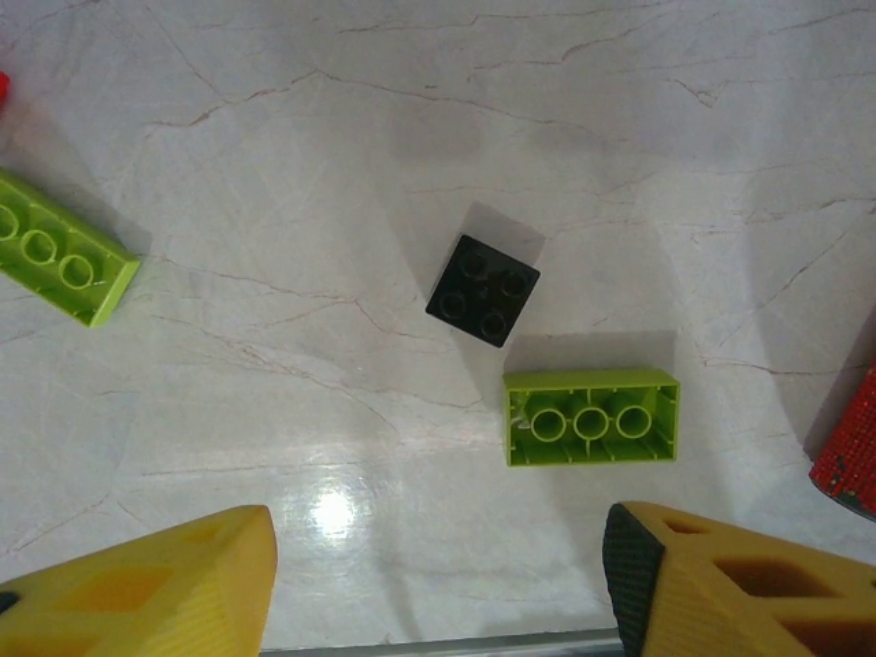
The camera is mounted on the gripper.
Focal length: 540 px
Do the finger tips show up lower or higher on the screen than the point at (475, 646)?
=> higher
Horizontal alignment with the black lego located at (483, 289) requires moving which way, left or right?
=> right
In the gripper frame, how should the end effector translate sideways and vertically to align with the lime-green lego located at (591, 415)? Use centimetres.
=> right 6.0 cm, down 4.9 cm
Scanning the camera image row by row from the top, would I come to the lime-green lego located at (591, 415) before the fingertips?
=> yes
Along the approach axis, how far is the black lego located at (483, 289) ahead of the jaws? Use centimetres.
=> 11.1 cm
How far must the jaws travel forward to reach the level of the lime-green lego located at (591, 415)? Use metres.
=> 0.104 m
